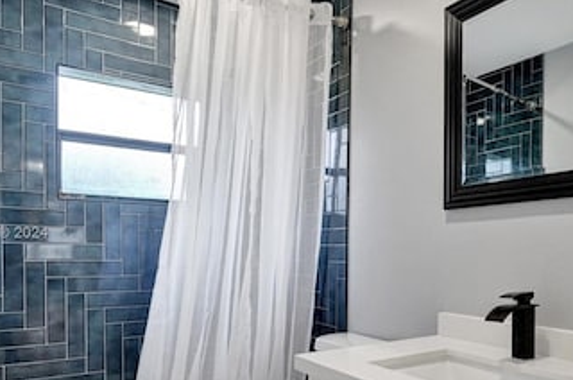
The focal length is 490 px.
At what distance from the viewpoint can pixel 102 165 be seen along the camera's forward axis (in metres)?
2.77

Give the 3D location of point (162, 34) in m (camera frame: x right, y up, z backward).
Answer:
(-0.62, 0.82, -2.94)

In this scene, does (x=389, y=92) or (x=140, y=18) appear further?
(x=140, y=18)

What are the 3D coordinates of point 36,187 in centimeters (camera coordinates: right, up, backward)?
(-112, -1, -263)

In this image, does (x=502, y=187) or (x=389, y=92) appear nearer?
(x=502, y=187)

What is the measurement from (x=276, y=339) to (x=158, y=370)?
47cm

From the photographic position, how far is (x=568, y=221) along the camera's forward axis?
1.26 meters

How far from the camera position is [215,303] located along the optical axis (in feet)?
6.87

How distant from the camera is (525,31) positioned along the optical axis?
4.77ft

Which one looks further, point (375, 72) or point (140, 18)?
point (140, 18)

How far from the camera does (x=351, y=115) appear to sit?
7.72 feet

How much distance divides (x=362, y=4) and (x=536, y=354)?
1.72m

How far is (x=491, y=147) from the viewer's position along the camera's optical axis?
1526 mm

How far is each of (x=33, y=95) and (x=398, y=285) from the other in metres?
1.93

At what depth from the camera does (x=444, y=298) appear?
1683 millimetres

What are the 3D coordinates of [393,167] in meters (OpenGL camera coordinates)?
(0.45, 0.09, -2.02)

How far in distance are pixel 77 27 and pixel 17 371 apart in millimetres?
1662

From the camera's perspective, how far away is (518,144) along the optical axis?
1441 mm

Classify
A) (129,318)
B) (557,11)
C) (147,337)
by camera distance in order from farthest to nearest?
(129,318) → (147,337) → (557,11)

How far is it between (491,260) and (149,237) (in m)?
1.88

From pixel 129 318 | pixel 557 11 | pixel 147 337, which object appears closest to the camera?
pixel 557 11

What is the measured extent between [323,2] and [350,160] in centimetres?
84

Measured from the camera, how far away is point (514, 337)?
4.12 feet
